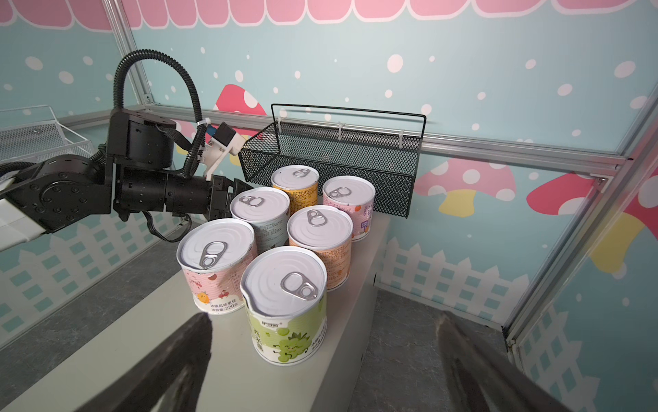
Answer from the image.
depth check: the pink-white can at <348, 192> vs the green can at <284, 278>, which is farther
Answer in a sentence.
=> Of the pink-white can at <348, 192> and the green can at <284, 278>, the camera is farther from the pink-white can.
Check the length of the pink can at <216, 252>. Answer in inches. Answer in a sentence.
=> At its longest, the pink can at <216, 252> measures roughly 4 inches.
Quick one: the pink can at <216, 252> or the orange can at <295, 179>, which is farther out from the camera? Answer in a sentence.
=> Of the orange can at <295, 179> and the pink can at <216, 252>, the more distant from the viewpoint is the orange can.
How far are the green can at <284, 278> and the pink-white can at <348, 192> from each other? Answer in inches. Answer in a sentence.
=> The distance from the green can at <284, 278> to the pink-white can at <348, 192> is 6 inches.
